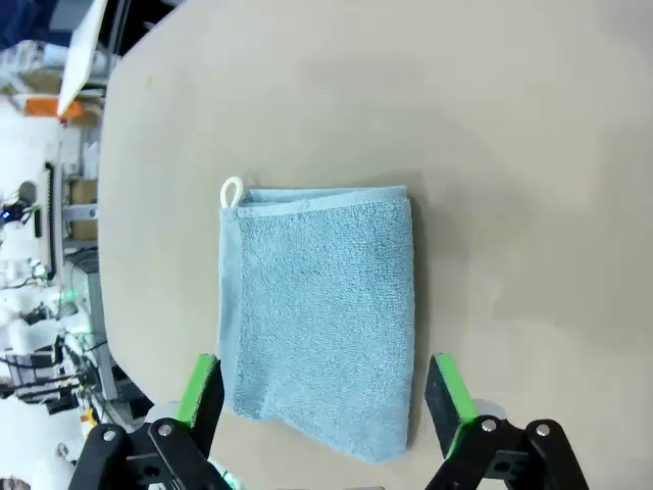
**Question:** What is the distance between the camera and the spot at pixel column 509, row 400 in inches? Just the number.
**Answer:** 6.8

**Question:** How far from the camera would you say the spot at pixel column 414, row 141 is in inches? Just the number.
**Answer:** 8.0

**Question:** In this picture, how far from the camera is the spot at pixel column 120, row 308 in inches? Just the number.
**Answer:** 22.9

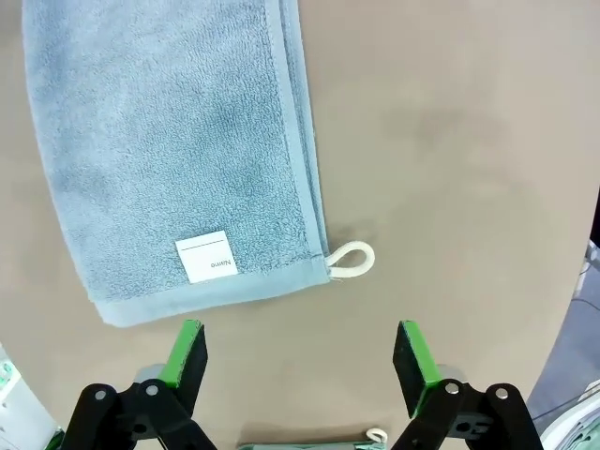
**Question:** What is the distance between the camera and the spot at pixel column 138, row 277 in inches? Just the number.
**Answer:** 8.4

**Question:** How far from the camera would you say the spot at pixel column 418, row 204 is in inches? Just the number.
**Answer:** 8.2

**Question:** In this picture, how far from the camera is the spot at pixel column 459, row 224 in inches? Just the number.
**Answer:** 8.5

